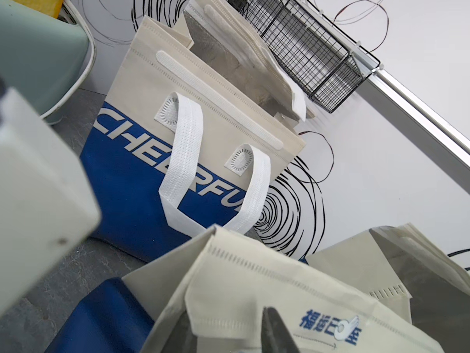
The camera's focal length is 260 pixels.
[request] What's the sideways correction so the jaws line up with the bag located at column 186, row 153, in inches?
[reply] 1.5 to the left
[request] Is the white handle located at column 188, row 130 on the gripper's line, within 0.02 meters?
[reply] no
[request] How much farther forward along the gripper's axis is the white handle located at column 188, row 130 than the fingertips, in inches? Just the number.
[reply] 5.8
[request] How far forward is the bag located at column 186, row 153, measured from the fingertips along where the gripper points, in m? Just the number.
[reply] 0.140
